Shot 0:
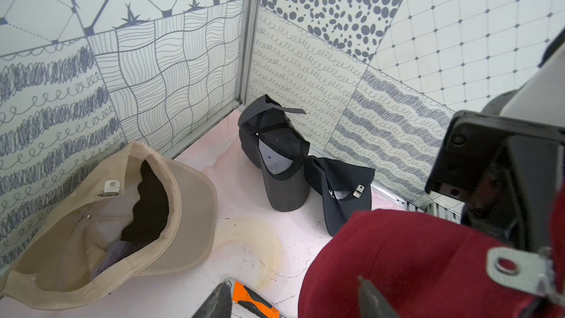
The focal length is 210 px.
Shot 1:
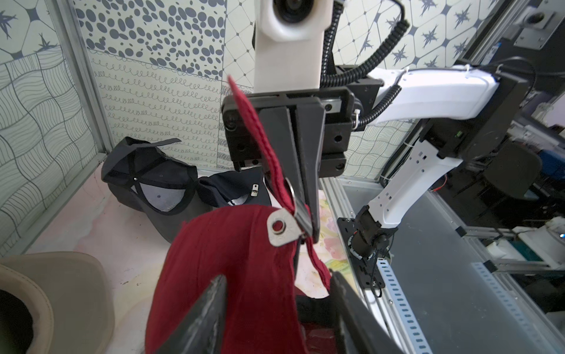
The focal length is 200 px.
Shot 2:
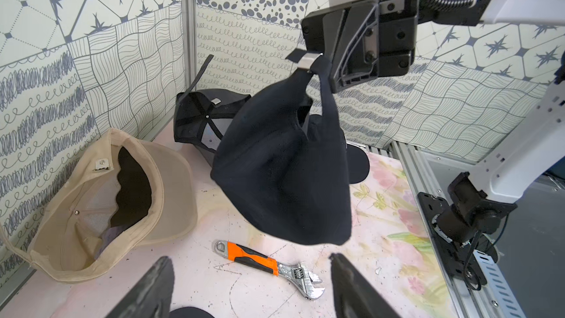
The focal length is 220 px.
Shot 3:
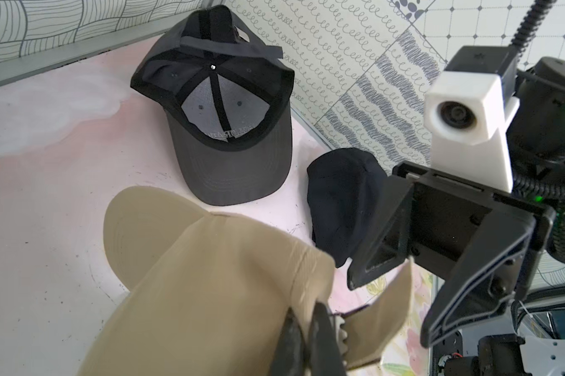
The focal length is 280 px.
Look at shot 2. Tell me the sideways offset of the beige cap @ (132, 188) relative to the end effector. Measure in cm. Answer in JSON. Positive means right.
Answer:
{"right_cm": -23.6}
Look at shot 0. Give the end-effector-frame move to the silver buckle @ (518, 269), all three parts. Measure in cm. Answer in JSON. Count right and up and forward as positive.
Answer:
{"right_cm": 8.4, "up_cm": 2.2, "forward_cm": -0.6}
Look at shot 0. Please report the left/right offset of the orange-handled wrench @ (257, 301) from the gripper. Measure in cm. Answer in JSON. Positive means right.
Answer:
{"right_cm": -6.6}
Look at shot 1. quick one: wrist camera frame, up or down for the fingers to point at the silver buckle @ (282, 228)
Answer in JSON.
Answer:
{"value": "up"}
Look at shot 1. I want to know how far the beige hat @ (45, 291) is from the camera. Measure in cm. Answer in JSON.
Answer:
{"value_cm": 29.9}
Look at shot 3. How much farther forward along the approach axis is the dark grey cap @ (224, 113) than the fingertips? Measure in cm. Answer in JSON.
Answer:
{"value_cm": 40.7}
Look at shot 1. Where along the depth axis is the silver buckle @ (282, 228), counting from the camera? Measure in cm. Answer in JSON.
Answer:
{"value_cm": 9.5}
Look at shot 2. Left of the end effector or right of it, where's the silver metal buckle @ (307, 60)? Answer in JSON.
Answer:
{"value": "right"}
